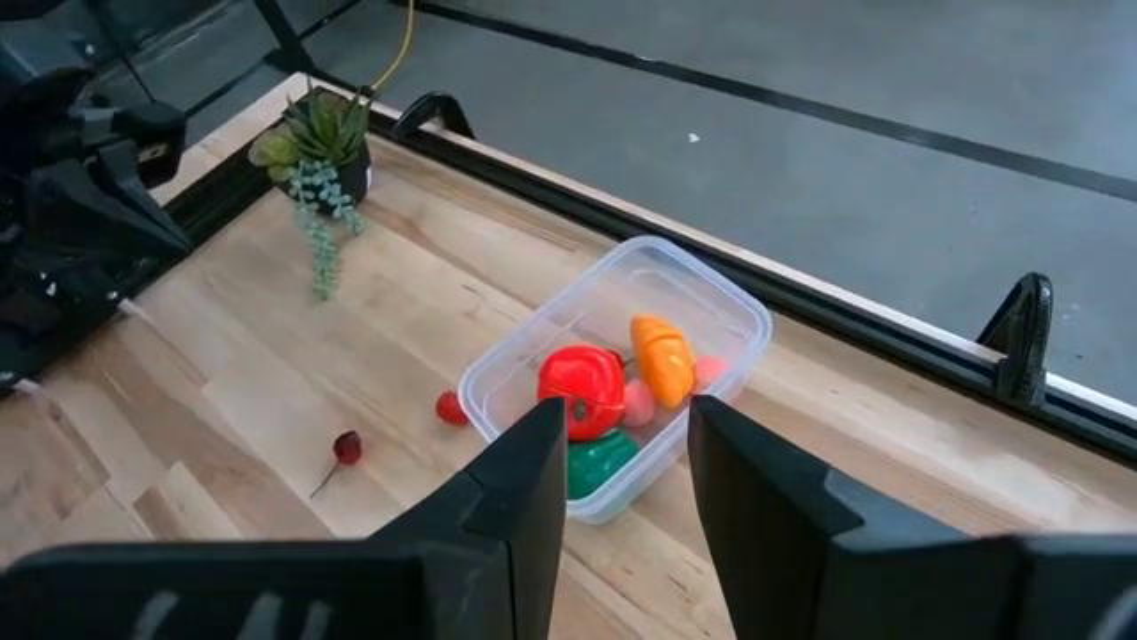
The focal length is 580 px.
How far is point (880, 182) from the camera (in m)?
1.737
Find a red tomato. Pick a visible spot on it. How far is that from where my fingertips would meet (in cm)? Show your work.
Where the fingertips would meet: at (636, 419), depth ≈ 10.9 cm
Red tomato: at (581, 370), depth ≈ 36.1 cm
Ahead = object depth - fingertip depth = 36.1 - 10.9 = 25.2 cm
Right of the fingertips ≈ -1.0 cm
Down from the fingertips ≈ 1.2 cm
Straight-line distance = √(ahead² + right² + down²) = √(25.2² + (-1.0)² + 1.2²) = 25.2 cm
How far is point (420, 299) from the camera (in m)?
0.520
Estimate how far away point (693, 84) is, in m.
2.168
